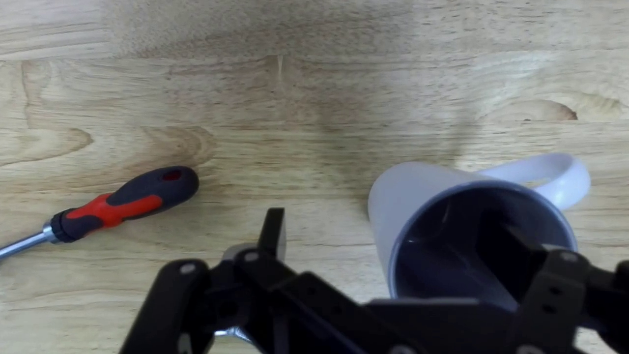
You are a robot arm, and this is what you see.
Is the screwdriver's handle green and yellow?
No, its handle is red and black.

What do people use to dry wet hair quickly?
A hair dryer.

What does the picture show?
A black robot gripper is over a light wooden surface with a mug lying on its side and a hand tool to the left.

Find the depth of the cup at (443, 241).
27.3 cm

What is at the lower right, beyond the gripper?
It is a white mug with a dark inside, lying on its side.

